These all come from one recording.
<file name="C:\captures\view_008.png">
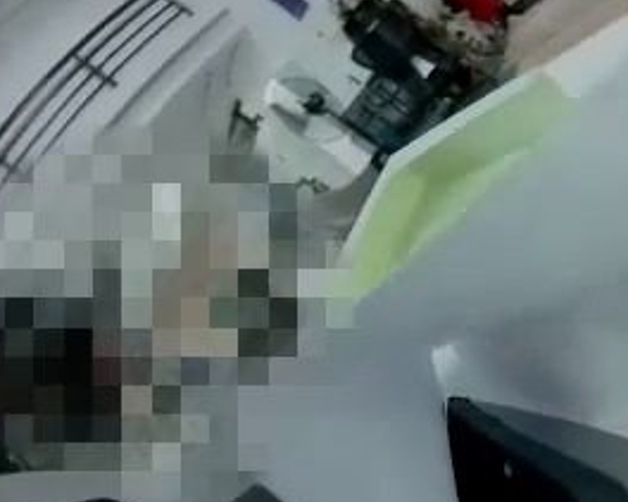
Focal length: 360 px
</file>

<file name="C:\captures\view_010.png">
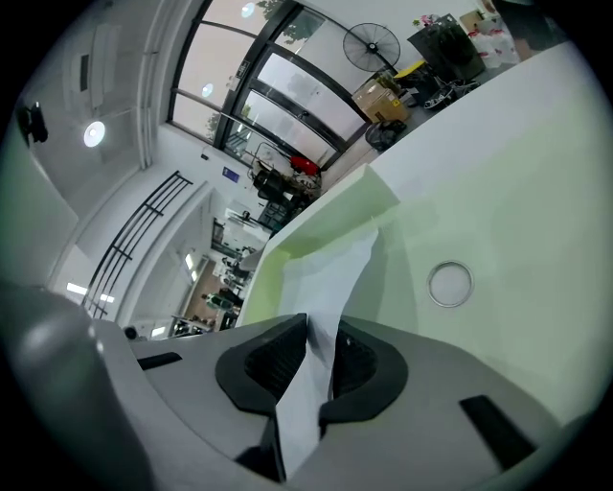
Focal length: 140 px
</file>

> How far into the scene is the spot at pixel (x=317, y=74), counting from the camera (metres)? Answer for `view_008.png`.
4.03 m
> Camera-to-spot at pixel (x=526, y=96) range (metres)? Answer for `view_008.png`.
0.20 m
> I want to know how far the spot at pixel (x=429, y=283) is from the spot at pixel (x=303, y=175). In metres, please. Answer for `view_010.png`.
3.10 m
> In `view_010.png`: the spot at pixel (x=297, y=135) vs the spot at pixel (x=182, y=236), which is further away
the spot at pixel (x=182, y=236)
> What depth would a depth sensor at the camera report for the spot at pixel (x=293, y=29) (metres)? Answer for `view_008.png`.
3.64 m
